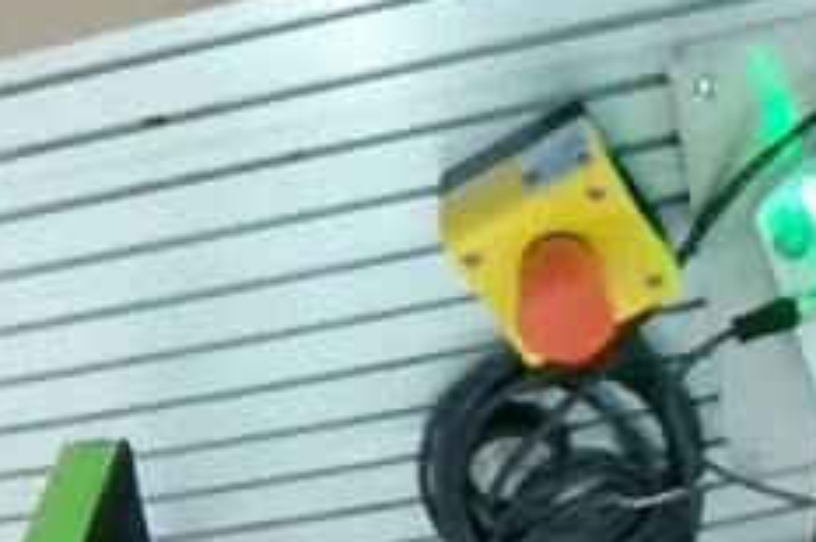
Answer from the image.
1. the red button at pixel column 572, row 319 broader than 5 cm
No.
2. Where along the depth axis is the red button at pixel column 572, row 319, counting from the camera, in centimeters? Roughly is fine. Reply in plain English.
The red button at pixel column 572, row 319 sits 47 cm from the camera.
